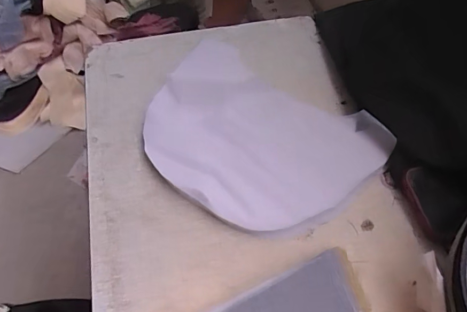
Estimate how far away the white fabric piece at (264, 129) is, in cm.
43.8
